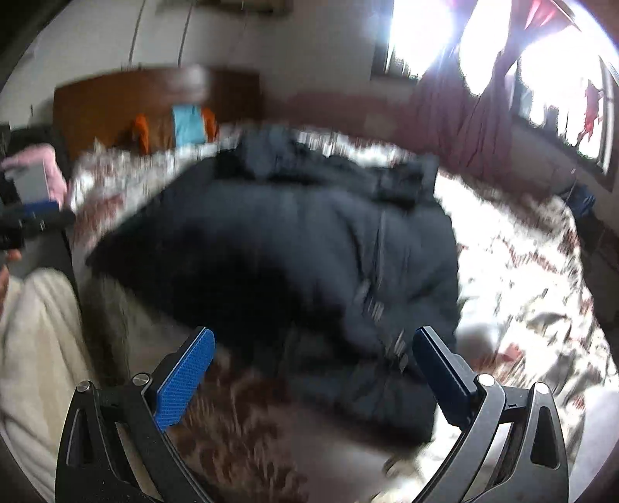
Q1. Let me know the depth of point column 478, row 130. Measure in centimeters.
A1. 95.7

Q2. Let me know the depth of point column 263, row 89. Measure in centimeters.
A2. 142.2

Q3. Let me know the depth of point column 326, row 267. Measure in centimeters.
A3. 19.1

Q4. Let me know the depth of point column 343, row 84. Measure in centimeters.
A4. 118.8

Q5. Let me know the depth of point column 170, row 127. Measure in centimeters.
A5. 92.2

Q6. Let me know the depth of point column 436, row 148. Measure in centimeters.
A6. 110.7

